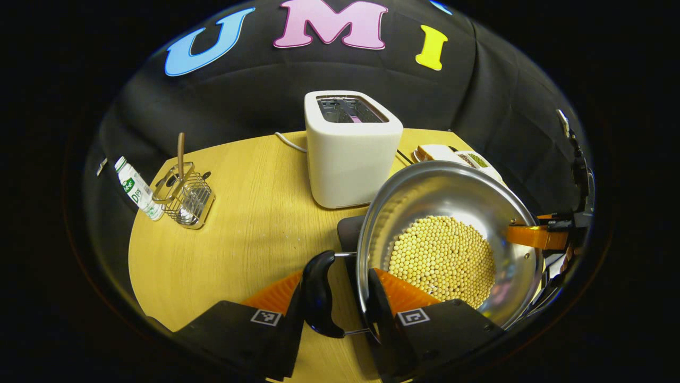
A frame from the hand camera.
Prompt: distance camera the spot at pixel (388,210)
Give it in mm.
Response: 174 millimeters

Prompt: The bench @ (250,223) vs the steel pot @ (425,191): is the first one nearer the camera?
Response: No

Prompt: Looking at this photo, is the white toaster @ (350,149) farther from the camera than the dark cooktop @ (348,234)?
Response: No

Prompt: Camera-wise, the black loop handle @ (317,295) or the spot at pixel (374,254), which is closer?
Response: The black loop handle @ (317,295)

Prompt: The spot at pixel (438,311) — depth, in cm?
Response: 5.6 centimeters

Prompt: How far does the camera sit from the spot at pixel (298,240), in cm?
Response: 26.0 centimeters

